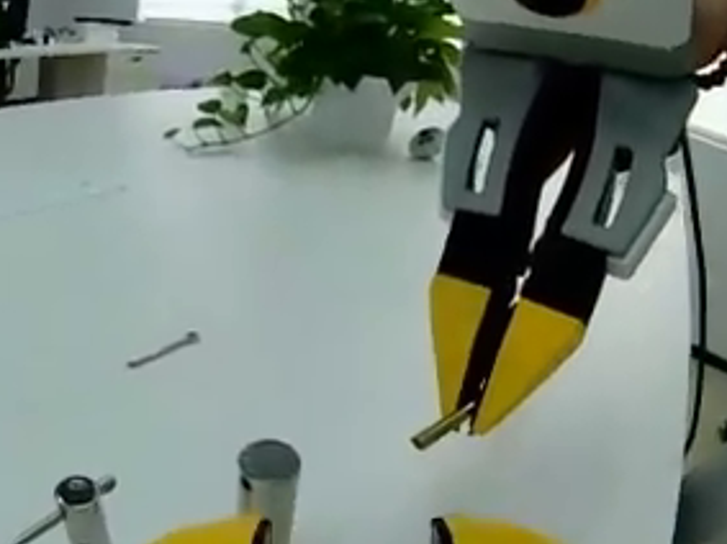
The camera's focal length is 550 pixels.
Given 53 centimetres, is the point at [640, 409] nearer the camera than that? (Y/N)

Y

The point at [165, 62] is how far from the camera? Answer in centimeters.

359.5 centimetres

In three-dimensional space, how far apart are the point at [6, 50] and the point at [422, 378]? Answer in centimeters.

330.2 centimetres

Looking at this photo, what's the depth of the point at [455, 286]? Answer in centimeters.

16.9 centimetres

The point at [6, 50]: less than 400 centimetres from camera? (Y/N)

Y

